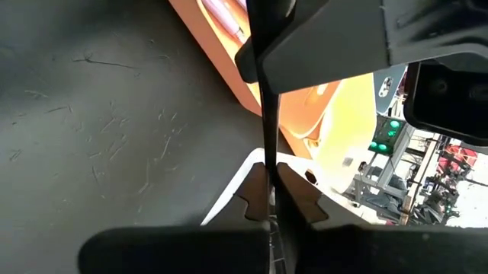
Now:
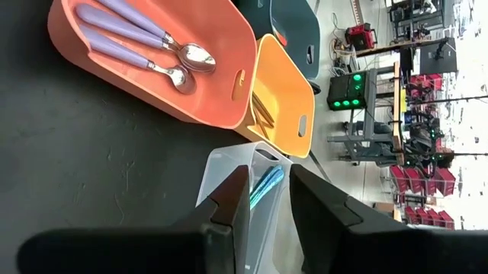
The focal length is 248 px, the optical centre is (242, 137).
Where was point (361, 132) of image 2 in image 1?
[375, 177]
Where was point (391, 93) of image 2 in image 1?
[421, 153]
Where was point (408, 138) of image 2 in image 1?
[420, 203]
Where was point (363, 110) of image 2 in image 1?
[386, 158]
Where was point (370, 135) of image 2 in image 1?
[383, 185]
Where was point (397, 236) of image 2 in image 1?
on the gripper
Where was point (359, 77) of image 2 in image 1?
[397, 124]
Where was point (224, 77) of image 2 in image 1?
hidden
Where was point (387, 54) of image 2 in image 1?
hidden
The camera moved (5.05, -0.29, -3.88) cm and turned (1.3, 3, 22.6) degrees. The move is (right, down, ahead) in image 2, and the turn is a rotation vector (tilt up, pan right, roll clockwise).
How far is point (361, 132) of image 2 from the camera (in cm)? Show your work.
Match in image 1: (375, 177)
Lens distortion: small
With the camera's turn undone = (375, 177) rotated by (-1.3, -3, -22.6) degrees = (365, 131)
Shift in x = 365 - 361 = 4 px, too small to triangulate
Depth by eye ~ 334.9 cm
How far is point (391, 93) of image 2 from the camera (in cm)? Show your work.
Match in image 1: (421, 153)
Lens distortion: small
With the camera's turn undone = (421, 153) rotated by (-1.3, -3, -22.6) degrees = (396, 93)
Shift in x = 396 - 391 = 5 px, too small to triangulate
Depth by eye ~ 323.2 cm
